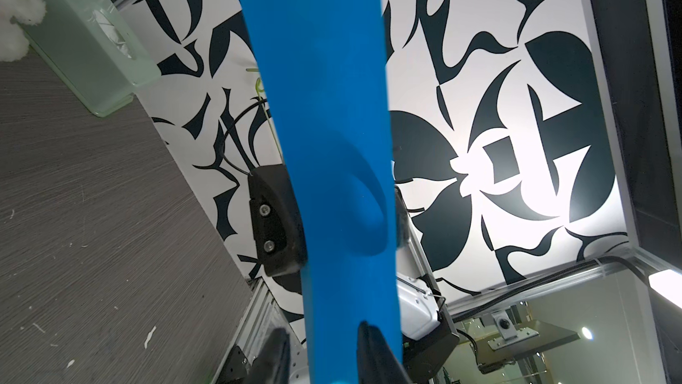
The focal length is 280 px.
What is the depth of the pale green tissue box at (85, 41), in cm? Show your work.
Actual size ≈ 15.1 cm
Opposite edges: (50, 67), (121, 16)
Size in pixels = √((121 − 50)² + (67 − 16)²) = 87 px
Depth = focal length × actual size ÷ size in pixels = 280 × 15.1 ÷ 87 = 48.6 cm
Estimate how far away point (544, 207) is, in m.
0.681
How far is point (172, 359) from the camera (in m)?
0.481
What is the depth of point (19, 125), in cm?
40.1
